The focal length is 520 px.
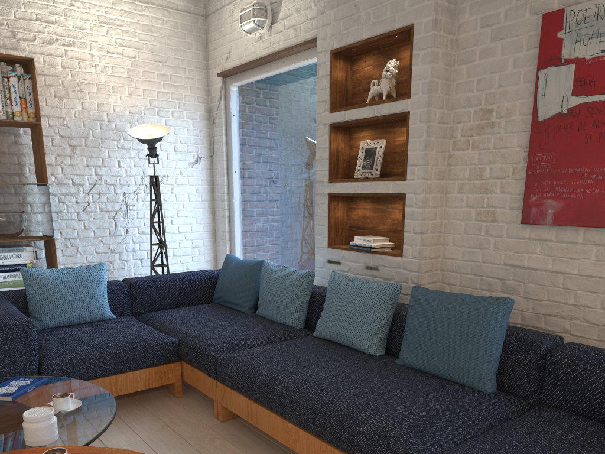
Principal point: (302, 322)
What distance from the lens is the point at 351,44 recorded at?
10.3 feet

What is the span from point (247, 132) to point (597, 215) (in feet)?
10.5

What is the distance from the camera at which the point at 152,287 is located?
3.84 meters

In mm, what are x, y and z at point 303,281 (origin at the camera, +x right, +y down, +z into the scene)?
(6, -268, 3296)

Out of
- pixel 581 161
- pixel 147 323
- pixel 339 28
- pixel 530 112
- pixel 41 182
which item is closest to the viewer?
pixel 581 161

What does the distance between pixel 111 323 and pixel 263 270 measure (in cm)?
108

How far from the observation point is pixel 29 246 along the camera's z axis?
3.89 meters

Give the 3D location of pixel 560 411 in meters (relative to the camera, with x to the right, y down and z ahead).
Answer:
(1.04, 0.36, 2.08)

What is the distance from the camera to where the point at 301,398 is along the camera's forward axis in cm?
229

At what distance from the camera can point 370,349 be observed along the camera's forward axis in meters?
2.73

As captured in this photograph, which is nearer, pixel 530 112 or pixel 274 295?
pixel 530 112

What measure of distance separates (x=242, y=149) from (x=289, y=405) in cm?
316

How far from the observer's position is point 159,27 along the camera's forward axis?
448cm

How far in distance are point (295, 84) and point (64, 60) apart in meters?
1.85

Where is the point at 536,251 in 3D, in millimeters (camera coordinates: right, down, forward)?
(1178, -360, 2591)

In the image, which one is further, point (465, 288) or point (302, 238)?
point (302, 238)

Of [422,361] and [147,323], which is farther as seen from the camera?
[147,323]

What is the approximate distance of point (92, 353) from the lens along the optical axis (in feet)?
9.53

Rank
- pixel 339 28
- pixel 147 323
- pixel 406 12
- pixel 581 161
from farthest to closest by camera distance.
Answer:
pixel 147 323, pixel 339 28, pixel 406 12, pixel 581 161

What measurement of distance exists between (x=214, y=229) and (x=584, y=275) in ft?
11.8

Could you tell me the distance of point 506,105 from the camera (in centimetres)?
260

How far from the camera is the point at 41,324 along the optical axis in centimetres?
327

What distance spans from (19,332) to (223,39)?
328cm
